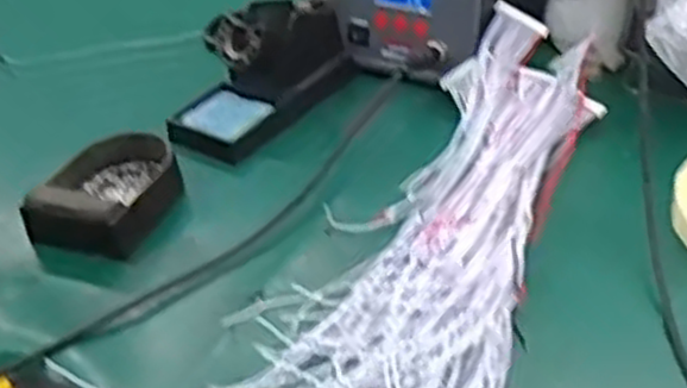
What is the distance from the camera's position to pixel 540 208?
57.7 cm

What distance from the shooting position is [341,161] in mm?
617

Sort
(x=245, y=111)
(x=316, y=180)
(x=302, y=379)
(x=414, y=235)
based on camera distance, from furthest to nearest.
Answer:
1. (x=245, y=111)
2. (x=316, y=180)
3. (x=414, y=235)
4. (x=302, y=379)

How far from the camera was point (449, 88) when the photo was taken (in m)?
0.663

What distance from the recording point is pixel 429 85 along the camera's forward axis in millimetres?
680

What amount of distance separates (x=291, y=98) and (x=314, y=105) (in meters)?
0.018

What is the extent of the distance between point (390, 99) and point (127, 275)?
226mm

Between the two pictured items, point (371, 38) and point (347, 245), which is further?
point (371, 38)

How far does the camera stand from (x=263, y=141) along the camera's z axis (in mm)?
653

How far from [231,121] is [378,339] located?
0.820 feet

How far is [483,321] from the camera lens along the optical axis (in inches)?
19.05

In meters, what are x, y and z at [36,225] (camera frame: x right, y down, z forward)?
(-0.201, 0.021, 0.594)

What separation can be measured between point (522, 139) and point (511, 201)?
64 millimetres

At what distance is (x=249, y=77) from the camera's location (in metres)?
0.678

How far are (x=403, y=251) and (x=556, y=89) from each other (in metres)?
0.198

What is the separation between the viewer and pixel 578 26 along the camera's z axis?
2.286 feet

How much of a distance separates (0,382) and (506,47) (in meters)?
0.408

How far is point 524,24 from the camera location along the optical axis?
67.0 cm

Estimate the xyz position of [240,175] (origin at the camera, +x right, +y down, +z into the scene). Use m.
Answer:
(-0.072, -0.013, 0.632)

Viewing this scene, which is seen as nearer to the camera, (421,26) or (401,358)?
(401,358)

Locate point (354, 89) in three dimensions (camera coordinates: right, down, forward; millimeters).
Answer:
(9, -83, 714)

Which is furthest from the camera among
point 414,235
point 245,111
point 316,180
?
point 245,111
